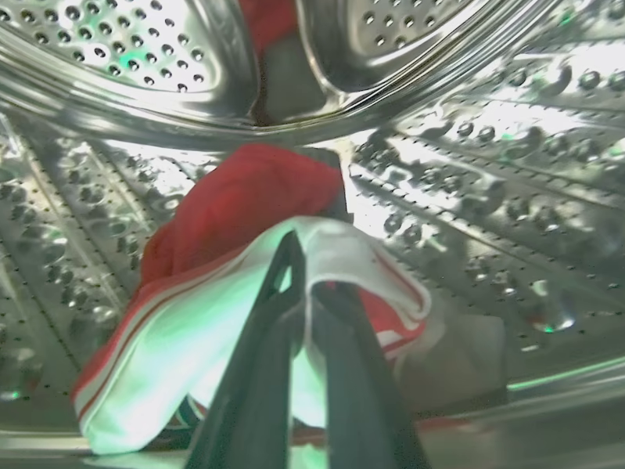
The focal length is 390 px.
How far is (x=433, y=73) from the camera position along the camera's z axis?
0.312 metres

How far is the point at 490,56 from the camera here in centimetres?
29.3

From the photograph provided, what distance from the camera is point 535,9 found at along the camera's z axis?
10.57 inches

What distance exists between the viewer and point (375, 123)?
0.335m

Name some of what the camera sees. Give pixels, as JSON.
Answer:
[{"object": "clothes", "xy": [241, 197]}, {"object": "drum", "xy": [54, 41]}]

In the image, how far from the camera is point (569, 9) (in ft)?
0.842
